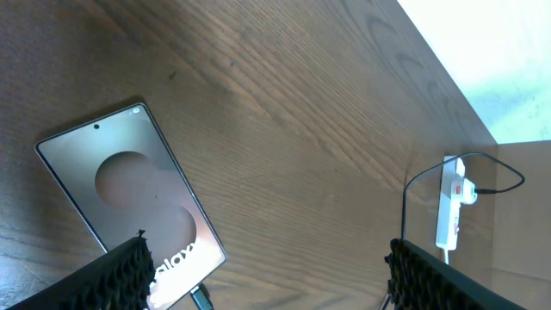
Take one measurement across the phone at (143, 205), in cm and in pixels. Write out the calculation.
Physical size: about 16.0 cm
Opposite edges: (87, 123), (197, 283)
Size in pixels = sqrt((197 - 87)^2 + (283 - 123)^2) = 194 px
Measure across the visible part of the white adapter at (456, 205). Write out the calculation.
Physical size: about 19.5 cm
Opposite edges: (453, 249), (461, 160)
Size in pixels = sqrt((461 - 453)^2 + (249 - 160)^2) = 89 px
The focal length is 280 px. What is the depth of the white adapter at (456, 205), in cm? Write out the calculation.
Distance from the camera = focal length * physical size / size in pixels = 280 * 19.5 / 89 = 61.3 cm
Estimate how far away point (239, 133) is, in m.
0.29
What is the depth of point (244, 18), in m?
0.30
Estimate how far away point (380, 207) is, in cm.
46.3
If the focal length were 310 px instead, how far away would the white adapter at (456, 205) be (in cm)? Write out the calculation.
Distance from the camera = focal length * physical size / size in pixels = 310 * 19.5 / 89 = 67.9 cm
